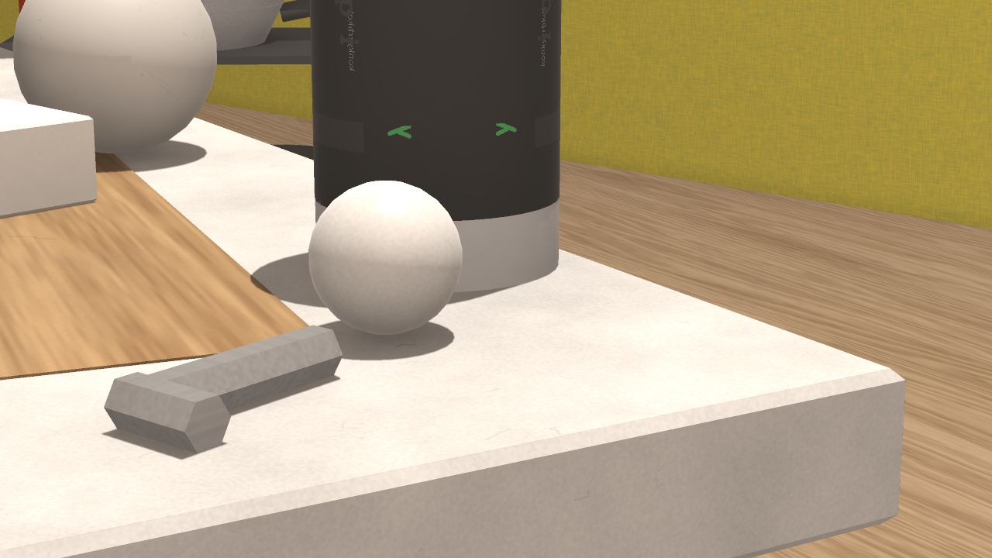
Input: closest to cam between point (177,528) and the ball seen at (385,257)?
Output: point (177,528)
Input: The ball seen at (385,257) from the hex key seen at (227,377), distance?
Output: 43 millimeters
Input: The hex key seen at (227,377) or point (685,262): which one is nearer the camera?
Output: the hex key seen at (227,377)
